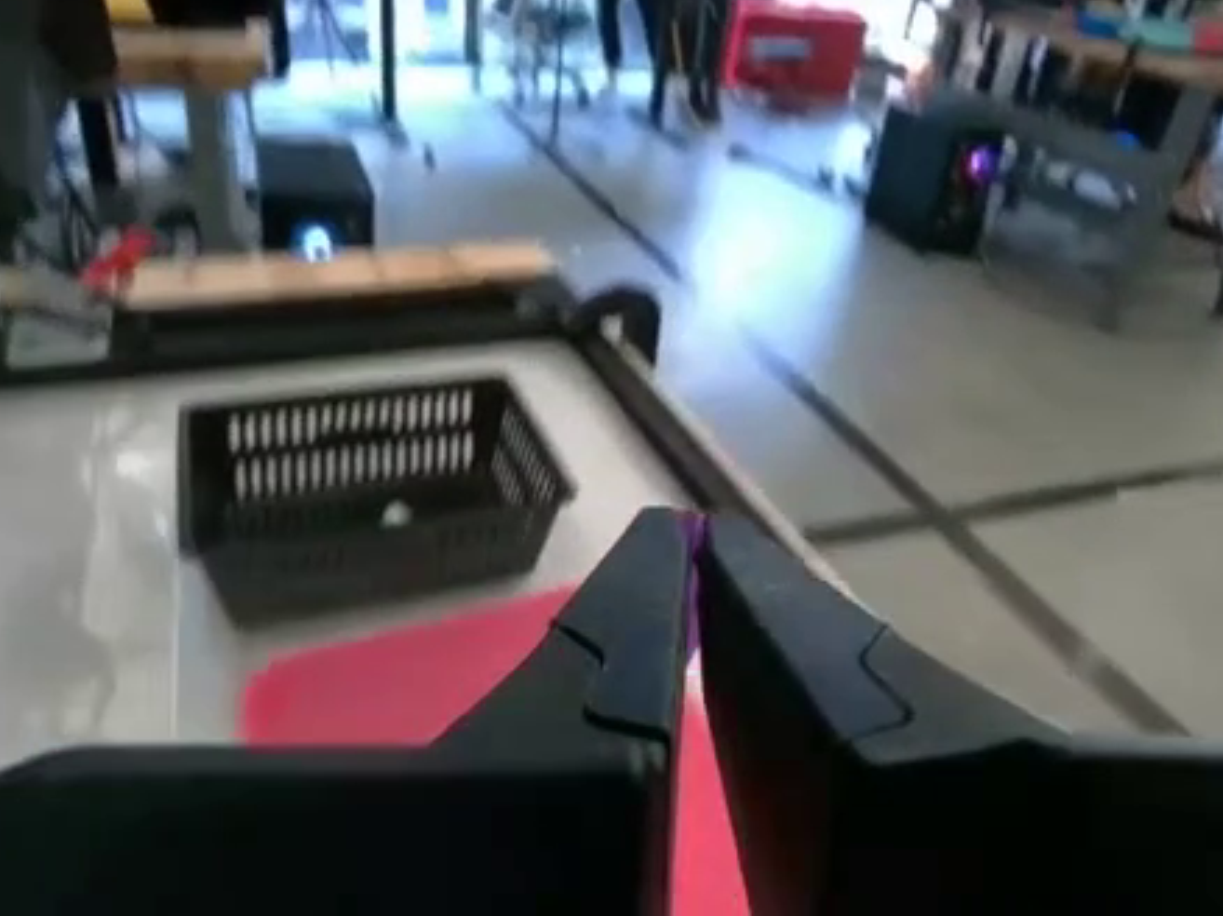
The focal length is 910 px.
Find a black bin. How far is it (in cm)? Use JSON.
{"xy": [386, 492], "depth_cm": 45.0}
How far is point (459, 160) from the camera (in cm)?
391.1
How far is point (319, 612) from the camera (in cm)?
37.4
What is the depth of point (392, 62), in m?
4.214
